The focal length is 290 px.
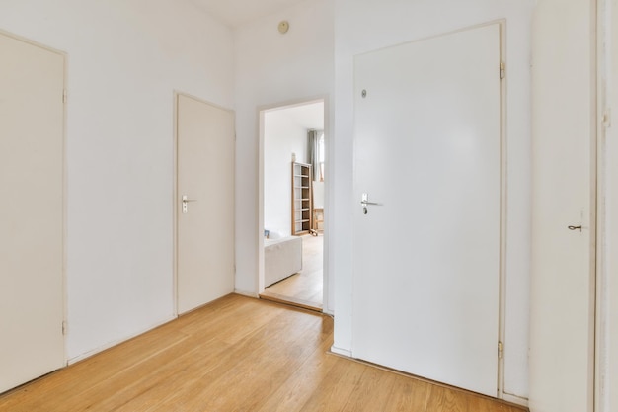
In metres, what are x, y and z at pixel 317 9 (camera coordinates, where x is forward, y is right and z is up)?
(2.80, 0.08, 1.91)

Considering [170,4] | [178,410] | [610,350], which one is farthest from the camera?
[170,4]

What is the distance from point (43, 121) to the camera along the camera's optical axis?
1.82 metres

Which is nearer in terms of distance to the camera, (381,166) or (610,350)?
(610,350)

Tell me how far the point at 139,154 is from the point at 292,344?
1.98 metres

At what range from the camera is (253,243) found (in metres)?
3.26

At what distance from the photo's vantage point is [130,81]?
7.61 feet

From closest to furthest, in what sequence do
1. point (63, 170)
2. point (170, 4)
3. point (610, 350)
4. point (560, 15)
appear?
point (610, 350), point (560, 15), point (63, 170), point (170, 4)

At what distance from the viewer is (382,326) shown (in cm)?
192

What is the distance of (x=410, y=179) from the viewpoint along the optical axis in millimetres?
1817

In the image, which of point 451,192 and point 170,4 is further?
point 170,4

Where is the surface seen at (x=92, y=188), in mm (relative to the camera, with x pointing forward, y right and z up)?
(2090, -1573, 129)

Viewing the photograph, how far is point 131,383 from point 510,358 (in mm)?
2224

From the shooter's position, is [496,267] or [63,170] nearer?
[496,267]

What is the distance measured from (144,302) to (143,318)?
133 mm

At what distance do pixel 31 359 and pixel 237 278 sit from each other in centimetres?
184

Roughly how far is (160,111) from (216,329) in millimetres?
1980

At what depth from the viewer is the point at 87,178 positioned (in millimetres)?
2061

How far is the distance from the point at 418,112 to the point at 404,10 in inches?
26.8

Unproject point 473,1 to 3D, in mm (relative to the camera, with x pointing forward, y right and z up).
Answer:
(1655, 945, 1175)

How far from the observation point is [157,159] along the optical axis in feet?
8.35

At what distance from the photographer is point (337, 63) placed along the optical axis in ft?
6.89

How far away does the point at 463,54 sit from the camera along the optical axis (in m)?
1.66
